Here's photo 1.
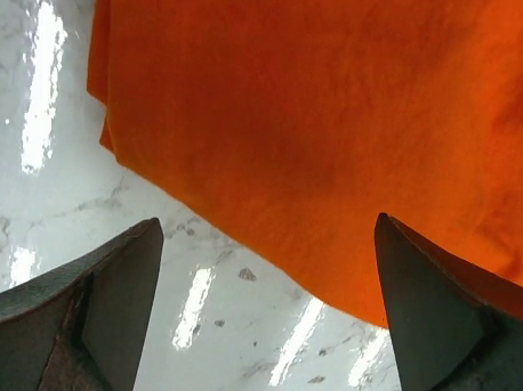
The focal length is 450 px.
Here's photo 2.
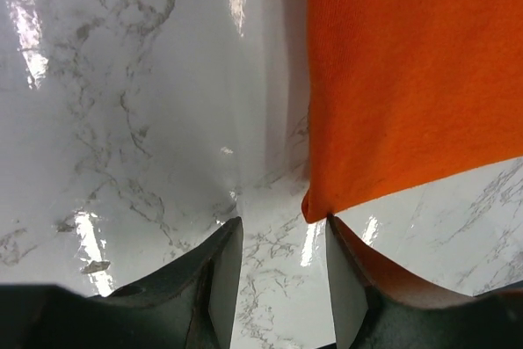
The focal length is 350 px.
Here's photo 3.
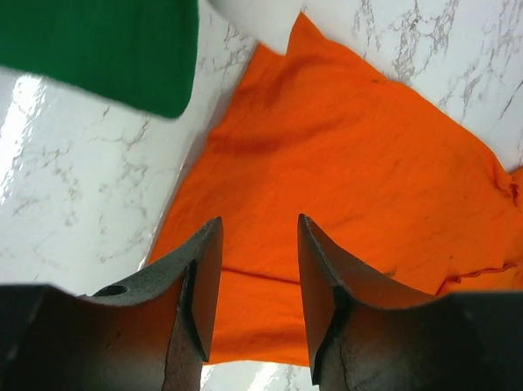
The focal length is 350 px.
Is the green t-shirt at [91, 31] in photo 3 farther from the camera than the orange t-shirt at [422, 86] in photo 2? No.
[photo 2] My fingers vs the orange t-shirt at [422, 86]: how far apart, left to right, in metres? right: 0.053
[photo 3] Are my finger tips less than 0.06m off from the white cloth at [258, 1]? No.
